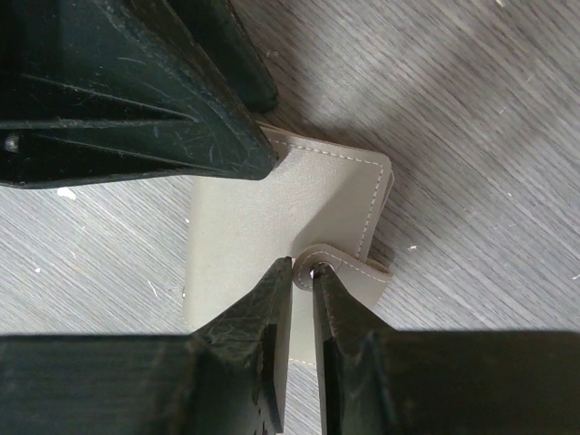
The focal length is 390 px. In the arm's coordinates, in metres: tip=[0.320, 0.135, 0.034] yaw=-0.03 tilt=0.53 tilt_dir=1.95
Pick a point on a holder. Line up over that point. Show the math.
Holder: pixel (284, 208)
Spot straight below the gripper: (301, 269)
Error right in the picture ≈ -0.008 m
Error up in the picture ≈ 0.022 m
Picture right, in the arm's axes = (cos(yaw), sin(yaw)) = (cos(-0.03), sin(-0.03)) = (1.000, -0.030)
Picture up, in the arm's axes = (-sin(yaw), cos(yaw)) = (0.030, 1.000)
Move = error right × picture right + error up × picture up = -0.008 × (1.000, -0.030) + 0.022 × (0.030, 1.000) = (-0.007, 0.022) m
Target = tip + move = (0.320, 0.135) + (-0.007, 0.022) = (0.313, 0.157) m
Length of the move = √((-0.007)² + 0.022²) = 0.023 m
Lined up to begin with (within 0.02 m)? 0.023 ≥ 0.02, so no
